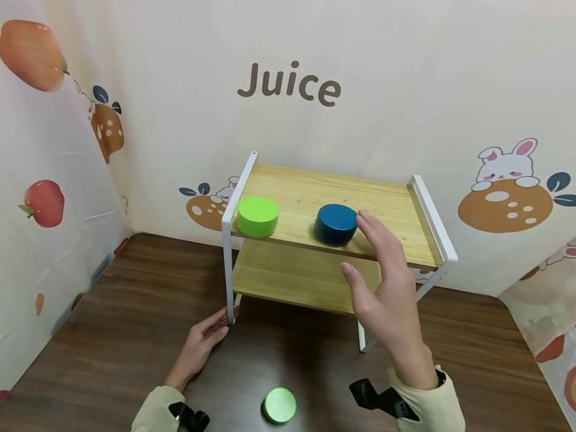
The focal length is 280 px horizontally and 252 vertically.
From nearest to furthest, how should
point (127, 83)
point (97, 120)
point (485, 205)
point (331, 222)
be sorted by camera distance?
1. point (331, 222)
2. point (127, 83)
3. point (97, 120)
4. point (485, 205)

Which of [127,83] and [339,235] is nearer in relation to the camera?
[339,235]

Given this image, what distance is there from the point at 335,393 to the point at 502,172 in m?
0.527

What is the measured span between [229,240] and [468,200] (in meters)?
0.470

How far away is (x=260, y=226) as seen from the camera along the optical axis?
36.6cm

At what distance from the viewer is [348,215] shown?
0.371 metres

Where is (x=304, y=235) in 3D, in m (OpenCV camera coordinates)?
(0.022, 0.030, 0.389)

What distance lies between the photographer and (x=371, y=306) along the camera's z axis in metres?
0.308

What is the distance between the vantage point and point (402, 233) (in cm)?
41.9

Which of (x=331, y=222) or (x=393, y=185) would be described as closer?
(x=331, y=222)

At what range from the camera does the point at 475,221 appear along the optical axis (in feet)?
1.947

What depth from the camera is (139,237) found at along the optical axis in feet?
2.392

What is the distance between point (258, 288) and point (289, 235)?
0.553 ft

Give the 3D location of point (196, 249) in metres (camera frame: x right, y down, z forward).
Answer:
(-0.246, 0.101, 0.726)

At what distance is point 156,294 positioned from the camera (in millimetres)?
610

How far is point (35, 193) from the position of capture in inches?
16.91

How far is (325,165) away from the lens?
20.92 inches

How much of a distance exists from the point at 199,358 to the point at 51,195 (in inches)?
16.59

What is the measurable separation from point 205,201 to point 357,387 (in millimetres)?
454

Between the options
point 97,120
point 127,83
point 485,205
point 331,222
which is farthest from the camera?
point 485,205

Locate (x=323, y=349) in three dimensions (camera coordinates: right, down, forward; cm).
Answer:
(7.1, 30.5, 58.4)

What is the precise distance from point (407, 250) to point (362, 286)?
4.46 inches
